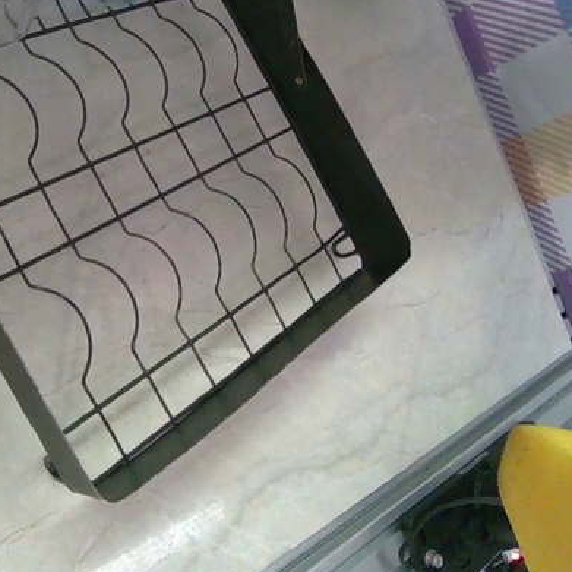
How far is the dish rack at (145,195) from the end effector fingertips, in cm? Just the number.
31.6
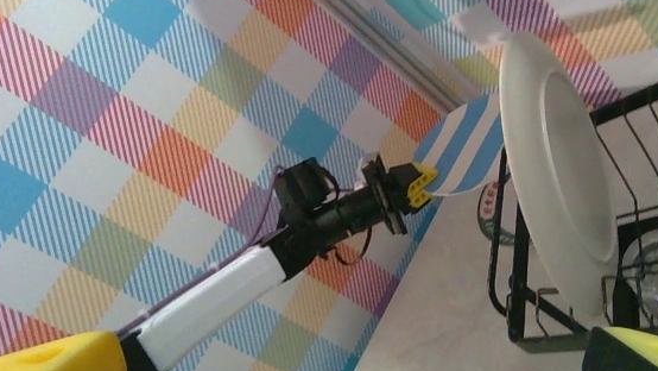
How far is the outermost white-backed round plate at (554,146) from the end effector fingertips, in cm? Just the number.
22.9
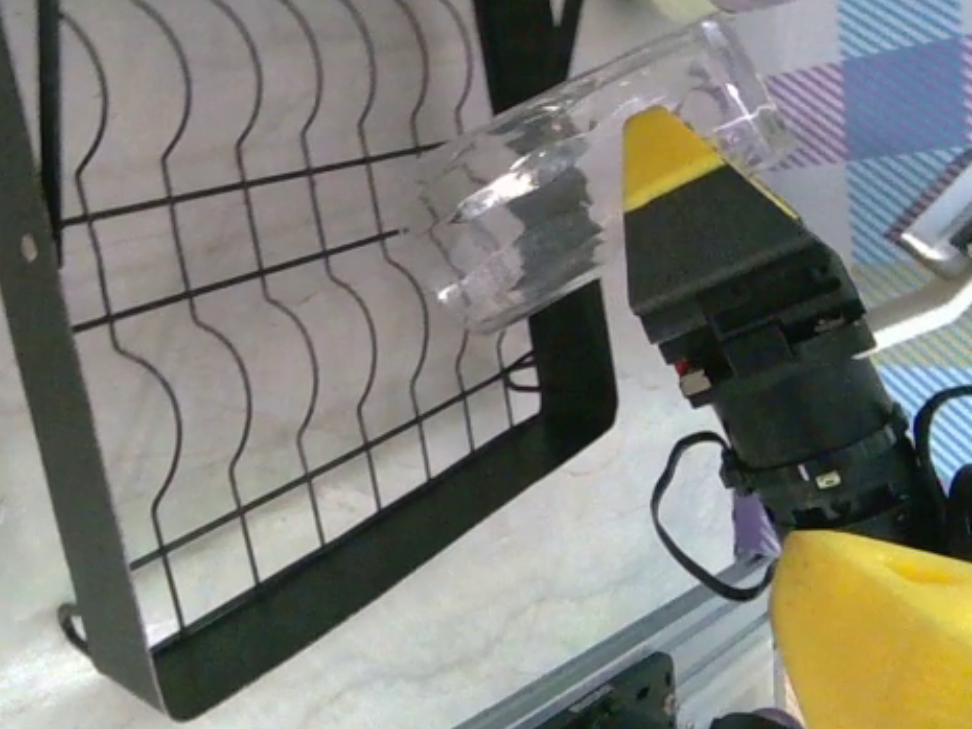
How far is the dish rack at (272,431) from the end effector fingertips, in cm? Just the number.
28.3
